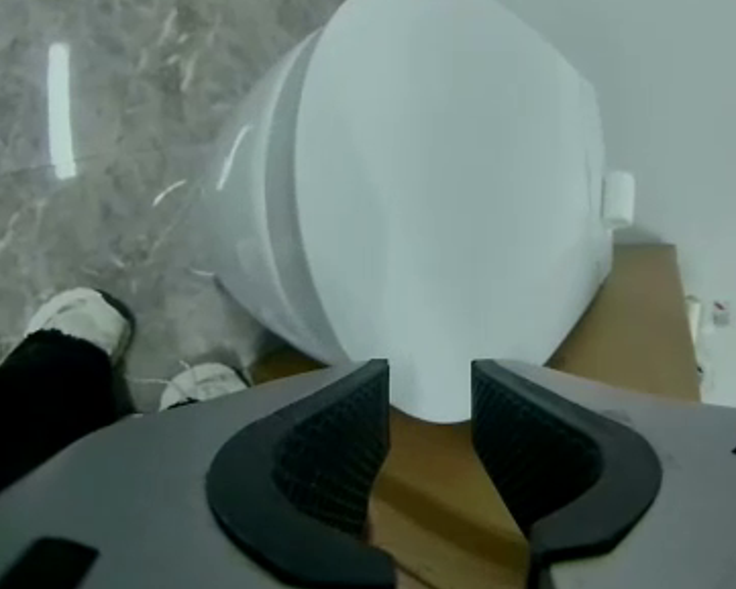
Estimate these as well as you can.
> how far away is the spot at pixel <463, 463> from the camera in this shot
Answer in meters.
About 0.307 m
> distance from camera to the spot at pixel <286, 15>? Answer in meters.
About 0.496 m
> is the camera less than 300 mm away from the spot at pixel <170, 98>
No
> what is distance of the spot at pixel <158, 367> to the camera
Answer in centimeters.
About 48.9 cm
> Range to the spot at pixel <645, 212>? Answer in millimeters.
About 599 mm
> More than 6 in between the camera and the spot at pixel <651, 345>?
Yes
